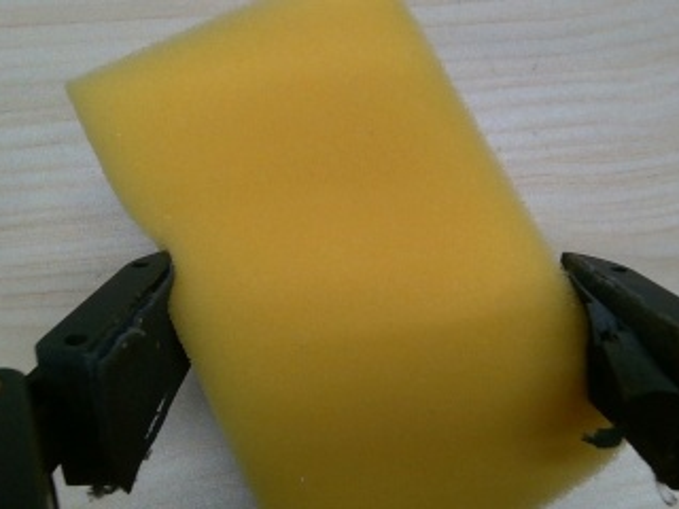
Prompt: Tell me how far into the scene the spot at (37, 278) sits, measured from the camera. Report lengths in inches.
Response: Roughly 4.6in.

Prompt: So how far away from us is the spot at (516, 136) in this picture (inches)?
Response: Roughly 5.2in.

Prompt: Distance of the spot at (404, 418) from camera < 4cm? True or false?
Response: False.

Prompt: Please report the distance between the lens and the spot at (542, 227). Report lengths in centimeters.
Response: Roughly 12.8cm.

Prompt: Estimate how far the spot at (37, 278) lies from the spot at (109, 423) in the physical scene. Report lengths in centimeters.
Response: Roughly 7.3cm.

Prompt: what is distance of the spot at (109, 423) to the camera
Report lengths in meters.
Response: Roughly 0.064m.

